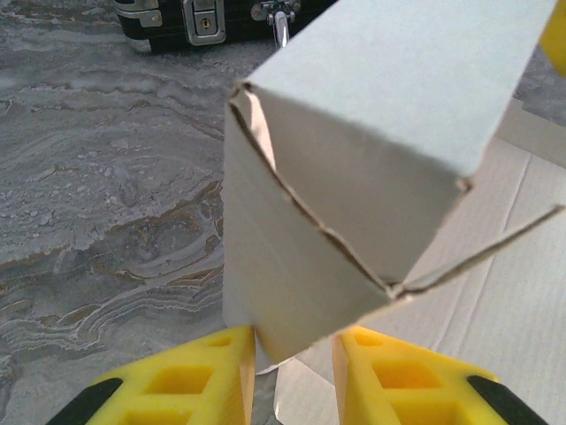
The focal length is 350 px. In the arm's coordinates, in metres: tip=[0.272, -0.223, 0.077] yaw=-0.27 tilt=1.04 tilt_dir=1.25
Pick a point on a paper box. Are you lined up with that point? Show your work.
Paper box: pixel (360, 130)
Going straight down, the gripper lands at: (292, 343)
Error right in the image ≈ 0.002 m
Error up in the image ≈ 0.010 m
Image right, in the arm's axes = (cos(yaw), sin(yaw)) = (cos(-0.27), sin(-0.27)) = (0.964, -0.267)
Image up, in the arm's axes = (-sin(yaw), cos(yaw)) = (0.267, 0.964)
Move = error right · image right + error up · image up = 0.002 · (0.964, -0.267) + 0.010 · (0.267, 0.964) = (0.005, 0.009) m
Goal = tip + move = (0.272, -0.223) + (0.005, 0.009) = (0.277, -0.214) m
Length of the move = √(0.005² + 0.009²) = 0.010 m
Lined up (within 0.02 m)? 0.010 < 0.02, so yes
